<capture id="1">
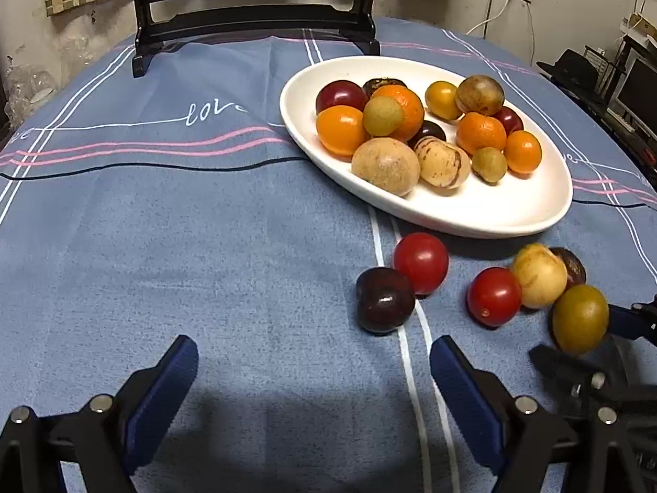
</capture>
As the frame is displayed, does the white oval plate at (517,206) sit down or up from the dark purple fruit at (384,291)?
up
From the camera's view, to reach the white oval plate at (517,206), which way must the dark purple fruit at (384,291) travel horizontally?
right
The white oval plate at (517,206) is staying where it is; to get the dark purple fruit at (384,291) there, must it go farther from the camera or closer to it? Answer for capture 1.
farther
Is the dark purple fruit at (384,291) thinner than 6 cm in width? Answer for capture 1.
yes
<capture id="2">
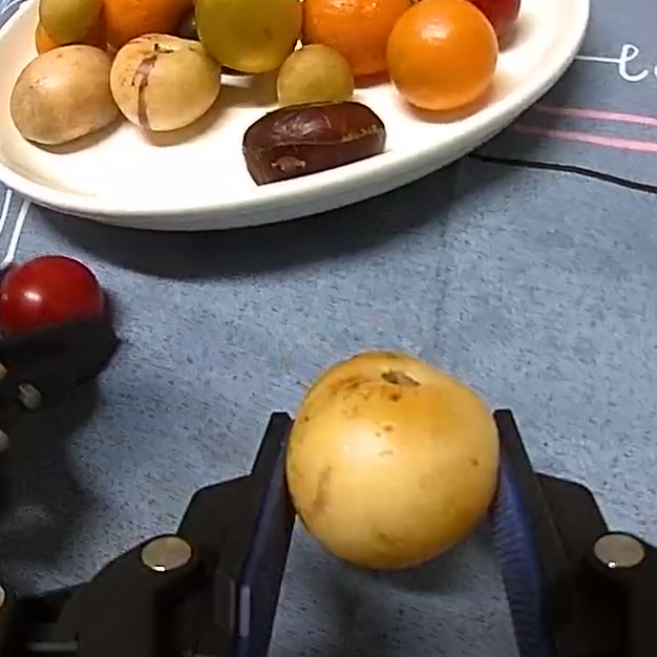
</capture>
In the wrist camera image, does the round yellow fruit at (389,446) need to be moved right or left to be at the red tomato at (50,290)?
left
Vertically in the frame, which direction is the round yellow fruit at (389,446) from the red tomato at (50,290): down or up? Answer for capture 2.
down
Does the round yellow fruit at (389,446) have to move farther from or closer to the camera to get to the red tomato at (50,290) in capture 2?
farther
